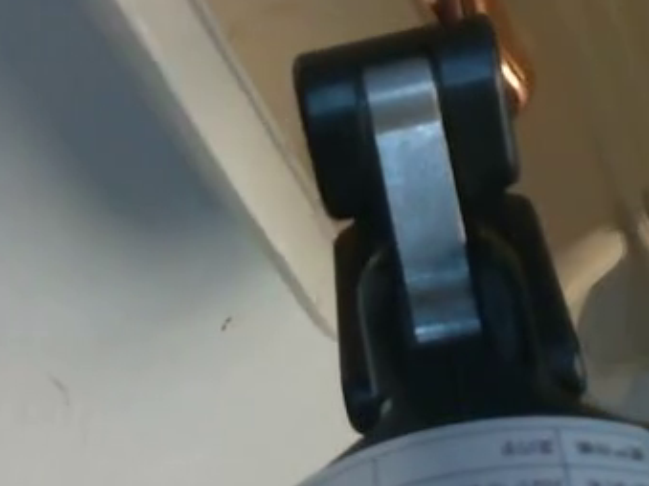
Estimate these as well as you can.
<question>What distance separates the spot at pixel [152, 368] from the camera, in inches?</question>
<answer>19.8 in from the camera.</answer>
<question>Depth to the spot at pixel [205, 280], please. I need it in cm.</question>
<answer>The depth is 50.1 cm.</answer>
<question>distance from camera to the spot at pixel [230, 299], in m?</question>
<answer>Somewhere near 0.512 m.</answer>
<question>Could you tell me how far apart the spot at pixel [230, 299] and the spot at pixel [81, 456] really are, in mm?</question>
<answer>Estimated: 94 mm.</answer>
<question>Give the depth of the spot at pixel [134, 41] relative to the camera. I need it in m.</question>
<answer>About 0.302 m from the camera.</answer>
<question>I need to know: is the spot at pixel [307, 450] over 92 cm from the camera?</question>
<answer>No</answer>
